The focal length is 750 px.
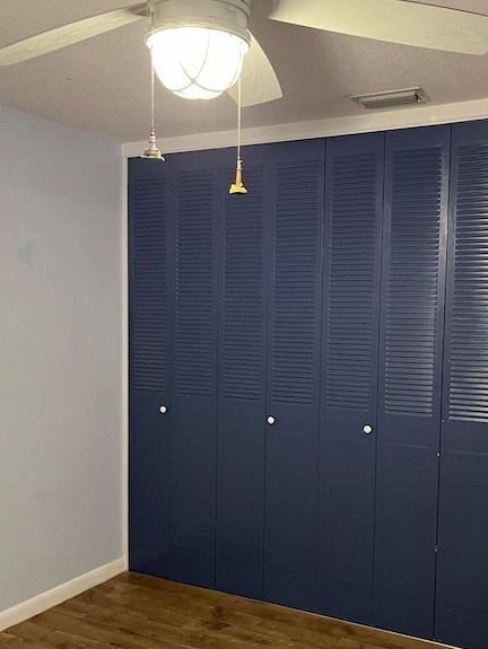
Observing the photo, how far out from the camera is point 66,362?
3.68 meters

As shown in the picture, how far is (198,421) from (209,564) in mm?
739

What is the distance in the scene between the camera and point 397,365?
333 centimetres

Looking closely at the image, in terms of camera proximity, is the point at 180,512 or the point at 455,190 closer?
the point at 455,190

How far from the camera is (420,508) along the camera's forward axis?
10.7 ft

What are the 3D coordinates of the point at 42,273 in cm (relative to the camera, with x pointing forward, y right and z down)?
(353, -94, -23)

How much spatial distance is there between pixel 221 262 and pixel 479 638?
208cm

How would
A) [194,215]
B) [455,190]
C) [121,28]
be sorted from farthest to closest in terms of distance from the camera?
[194,215]
[455,190]
[121,28]

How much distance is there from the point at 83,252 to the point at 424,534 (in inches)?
83.0

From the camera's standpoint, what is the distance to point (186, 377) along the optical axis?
3.87m

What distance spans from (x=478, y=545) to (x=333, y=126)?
1.93m

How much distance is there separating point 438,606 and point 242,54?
2.54 metres

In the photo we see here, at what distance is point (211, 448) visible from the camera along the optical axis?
3.80 meters

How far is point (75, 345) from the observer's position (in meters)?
3.73

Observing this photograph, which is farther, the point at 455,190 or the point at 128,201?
the point at 128,201

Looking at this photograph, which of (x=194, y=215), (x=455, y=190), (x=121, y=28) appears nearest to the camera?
(x=121, y=28)

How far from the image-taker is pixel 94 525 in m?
3.85

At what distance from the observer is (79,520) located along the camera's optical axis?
3752mm

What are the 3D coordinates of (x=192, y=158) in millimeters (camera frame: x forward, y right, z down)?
(3860, -260, -834)

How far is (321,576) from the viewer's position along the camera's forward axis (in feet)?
11.4

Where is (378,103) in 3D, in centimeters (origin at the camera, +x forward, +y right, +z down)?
(315, 55, -90)

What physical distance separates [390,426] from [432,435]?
19 centimetres

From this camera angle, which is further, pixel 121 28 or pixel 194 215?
pixel 194 215
